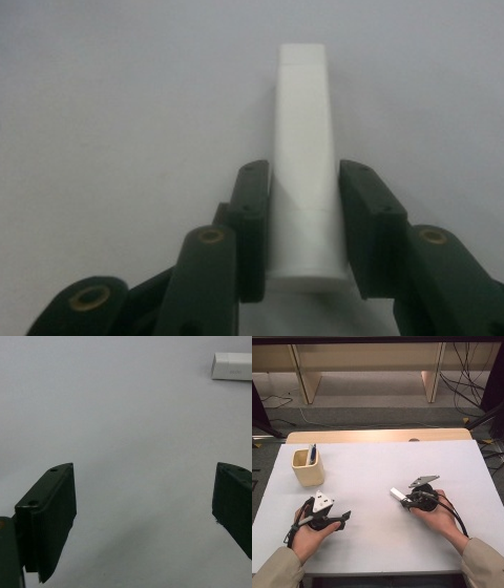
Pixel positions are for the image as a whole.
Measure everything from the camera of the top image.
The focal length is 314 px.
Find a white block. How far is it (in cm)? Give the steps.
Location: (301, 136)
Edges: (273, 171), (336, 166)
Size in the image = sqrt((336 - 273)^2 + (171 - 166)^2) = 63 px
Actual size: about 1.6 cm
Distance from the camera = focal length * actual size / size in the image = 314 * 1.6 / 63 = 8.0 cm
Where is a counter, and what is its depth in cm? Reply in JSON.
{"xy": [114, 100], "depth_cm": 14.0}
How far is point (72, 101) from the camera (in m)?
0.14
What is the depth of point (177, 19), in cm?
15.9
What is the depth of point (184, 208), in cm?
11.7
